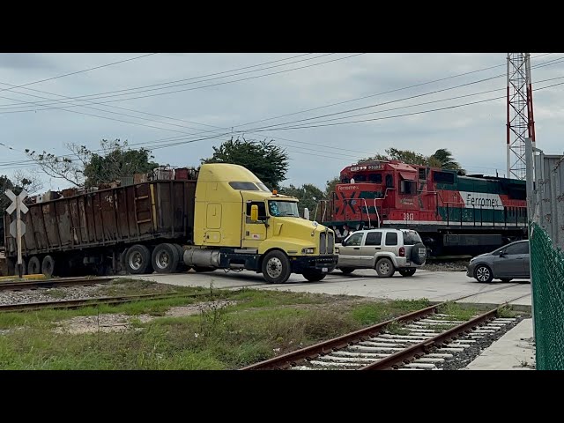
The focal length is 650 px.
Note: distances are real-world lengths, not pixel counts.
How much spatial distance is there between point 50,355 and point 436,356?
5.48 m

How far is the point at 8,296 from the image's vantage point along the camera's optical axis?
17.7 m

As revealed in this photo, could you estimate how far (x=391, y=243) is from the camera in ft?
81.6

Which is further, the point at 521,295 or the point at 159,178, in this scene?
the point at 159,178

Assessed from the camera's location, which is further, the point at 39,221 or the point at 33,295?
the point at 39,221

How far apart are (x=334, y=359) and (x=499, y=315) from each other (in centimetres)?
658

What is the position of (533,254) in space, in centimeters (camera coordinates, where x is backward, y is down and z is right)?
(-849, 56, 330)

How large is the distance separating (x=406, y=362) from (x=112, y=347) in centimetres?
417

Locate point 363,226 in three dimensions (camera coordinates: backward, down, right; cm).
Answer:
(-2902, 69, 365)

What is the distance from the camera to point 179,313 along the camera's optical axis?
47.6 ft

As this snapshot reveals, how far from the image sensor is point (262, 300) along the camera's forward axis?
53.6ft

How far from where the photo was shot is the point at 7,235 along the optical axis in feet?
94.7

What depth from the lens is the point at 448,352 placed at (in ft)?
33.1

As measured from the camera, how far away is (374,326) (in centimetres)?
1188

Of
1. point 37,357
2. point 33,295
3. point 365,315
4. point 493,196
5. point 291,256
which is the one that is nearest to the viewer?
point 37,357

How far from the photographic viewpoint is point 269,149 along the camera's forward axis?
135 ft

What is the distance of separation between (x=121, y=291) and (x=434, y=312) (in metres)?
9.41

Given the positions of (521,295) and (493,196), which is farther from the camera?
(493,196)

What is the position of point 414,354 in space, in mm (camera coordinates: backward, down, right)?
(-9594, 2119, 1963)

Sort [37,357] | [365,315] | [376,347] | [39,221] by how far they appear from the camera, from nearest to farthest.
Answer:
[37,357]
[376,347]
[365,315]
[39,221]

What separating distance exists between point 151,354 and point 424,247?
1826 centimetres

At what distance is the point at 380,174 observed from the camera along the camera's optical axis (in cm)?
2936

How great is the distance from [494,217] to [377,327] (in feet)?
83.8
